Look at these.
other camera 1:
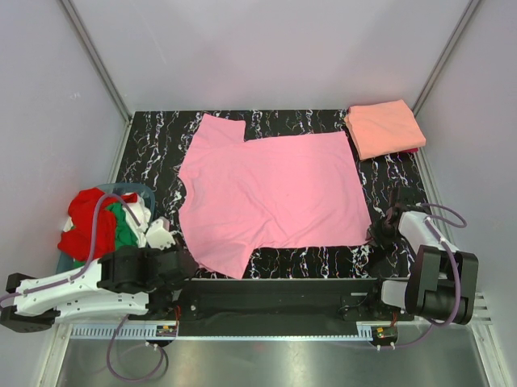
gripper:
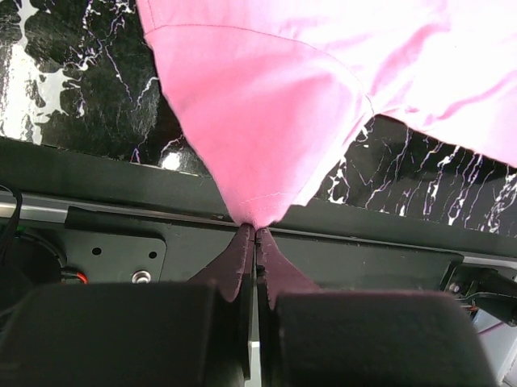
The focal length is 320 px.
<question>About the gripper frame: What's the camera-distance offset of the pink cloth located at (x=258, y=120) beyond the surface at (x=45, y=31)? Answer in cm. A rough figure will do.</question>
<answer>5 cm</answer>
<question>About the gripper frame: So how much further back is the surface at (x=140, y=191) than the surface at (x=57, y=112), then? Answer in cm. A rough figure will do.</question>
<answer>4 cm</answer>
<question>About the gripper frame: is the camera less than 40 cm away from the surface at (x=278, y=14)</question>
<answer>Yes</answer>
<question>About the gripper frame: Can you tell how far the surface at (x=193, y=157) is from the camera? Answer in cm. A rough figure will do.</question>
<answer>25 cm</answer>
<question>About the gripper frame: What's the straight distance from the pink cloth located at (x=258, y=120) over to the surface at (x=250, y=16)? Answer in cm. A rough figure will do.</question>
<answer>8 cm</answer>
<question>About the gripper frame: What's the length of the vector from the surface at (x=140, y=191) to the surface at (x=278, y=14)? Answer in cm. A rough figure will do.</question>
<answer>17 cm</answer>
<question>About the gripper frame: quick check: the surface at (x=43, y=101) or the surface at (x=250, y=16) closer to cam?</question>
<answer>The surface at (x=43, y=101)</answer>
